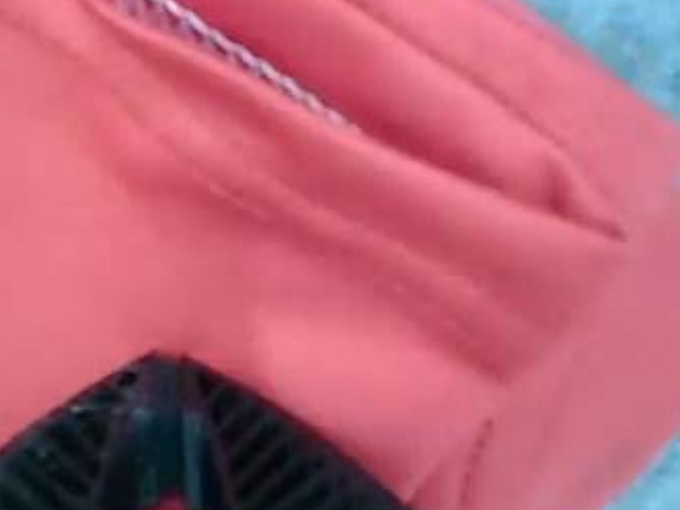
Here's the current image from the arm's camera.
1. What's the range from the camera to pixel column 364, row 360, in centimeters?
About 12.5 cm.
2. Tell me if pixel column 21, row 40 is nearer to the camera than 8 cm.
No.
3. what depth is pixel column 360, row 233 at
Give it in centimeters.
About 12.1 cm.
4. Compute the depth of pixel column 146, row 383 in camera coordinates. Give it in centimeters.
About 11.8 cm.
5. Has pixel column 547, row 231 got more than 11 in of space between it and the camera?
No.
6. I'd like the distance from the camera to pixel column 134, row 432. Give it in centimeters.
About 11.3 cm.
